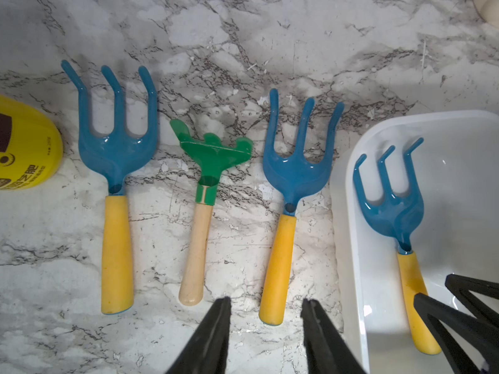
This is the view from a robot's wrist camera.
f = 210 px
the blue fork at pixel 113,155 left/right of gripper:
left
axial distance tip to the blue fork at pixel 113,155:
133 mm
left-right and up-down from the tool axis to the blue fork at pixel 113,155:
146 mm to the left; 25 mm up
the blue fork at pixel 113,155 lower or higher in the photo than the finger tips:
higher
